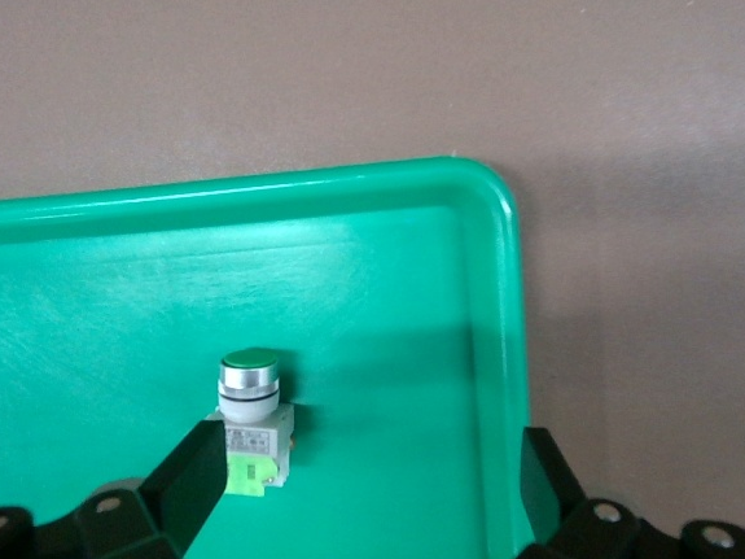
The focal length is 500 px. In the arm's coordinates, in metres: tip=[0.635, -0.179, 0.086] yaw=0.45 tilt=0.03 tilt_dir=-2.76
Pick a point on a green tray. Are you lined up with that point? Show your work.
Green tray: pixel (371, 271)
Spot straight below the gripper: (390, 373)
Offset right in the picture ≈ -0.008 m
Offset up in the picture ≈ 0.052 m
Picture right, in the arm's axes = (cos(yaw), sin(yaw)) = (cos(0.45), sin(0.45)) = (0.900, 0.435)
Picture up, in the arm's axes = (-sin(yaw), cos(yaw)) = (-0.435, 0.900)
Move = offset right × picture right + offset up × picture up = -0.008 × (0.900, 0.435) + 0.052 × (-0.435, 0.900) = (-0.030, 0.043) m
Target = tip + move = (0.635, -0.179) + (-0.030, 0.043) = (0.605, -0.136) m
Distance to move = √((-0.030)² + 0.043²) = 0.052 m
Lined up (within 0.02 m)? 0.052 ≥ 0.02, so no
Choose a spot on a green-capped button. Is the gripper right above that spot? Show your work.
Green-capped button: pixel (253, 357)
Spot straight below the gripper: (390, 373)
Offset right in the picture ≈ -0.065 m
Offset up in the picture ≈ 0.012 m
Picture right, in the arm's axes = (cos(yaw), sin(yaw)) = (cos(0.45), sin(0.45)) = (0.900, 0.435)
Picture up, in the arm's axes = (-sin(yaw), cos(yaw)) = (-0.435, 0.900)
Move = offset right × picture right + offset up × picture up = -0.065 × (0.900, 0.435) + 0.012 × (-0.435, 0.900) = (-0.064, -0.017) m
Target = tip + move = (0.635, -0.179) + (-0.064, -0.017) = (0.571, -0.196) m
Distance to move = √((-0.064)² + (-0.017)²) = 0.066 m
Lined up (within 0.02 m)? 0.066 ≥ 0.02, so no
